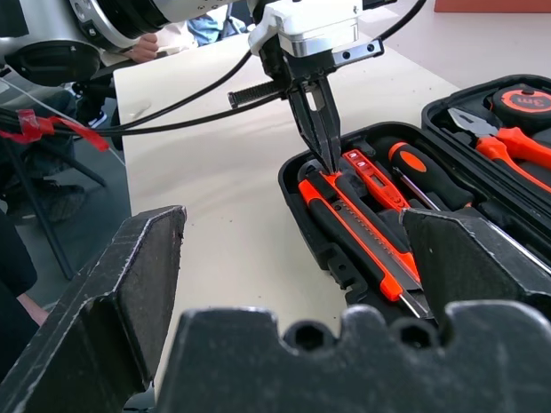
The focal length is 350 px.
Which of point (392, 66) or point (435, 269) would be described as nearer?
point (435, 269)

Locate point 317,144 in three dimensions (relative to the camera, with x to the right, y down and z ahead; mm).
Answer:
(33, -49, 277)

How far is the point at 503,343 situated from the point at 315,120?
0.234m

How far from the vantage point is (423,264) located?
0.303 feet

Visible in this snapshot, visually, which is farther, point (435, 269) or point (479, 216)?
point (479, 216)

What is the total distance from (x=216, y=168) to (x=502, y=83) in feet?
0.982

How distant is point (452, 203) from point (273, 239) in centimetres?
14.0

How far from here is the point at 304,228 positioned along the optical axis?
0.858ft

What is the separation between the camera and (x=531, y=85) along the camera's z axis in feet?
1.139

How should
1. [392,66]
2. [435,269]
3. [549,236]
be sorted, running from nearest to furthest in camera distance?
[435,269] → [549,236] → [392,66]

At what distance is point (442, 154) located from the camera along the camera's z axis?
29.6 cm

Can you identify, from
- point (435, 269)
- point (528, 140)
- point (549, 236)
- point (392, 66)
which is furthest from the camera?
point (392, 66)

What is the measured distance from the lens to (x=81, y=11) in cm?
26.4

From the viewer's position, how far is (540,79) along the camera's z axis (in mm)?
340

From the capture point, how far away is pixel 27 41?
256 mm

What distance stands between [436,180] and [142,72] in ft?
1.648

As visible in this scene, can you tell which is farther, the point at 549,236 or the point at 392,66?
the point at 392,66

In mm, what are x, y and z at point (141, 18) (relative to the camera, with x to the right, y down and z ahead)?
(-103, -145, 266)

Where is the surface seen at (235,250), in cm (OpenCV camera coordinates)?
(-3.3, 3.6, 28.8)

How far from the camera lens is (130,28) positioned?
0.276 meters

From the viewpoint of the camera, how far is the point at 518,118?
0.307 m

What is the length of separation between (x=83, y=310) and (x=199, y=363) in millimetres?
23

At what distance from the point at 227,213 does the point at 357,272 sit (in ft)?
0.449
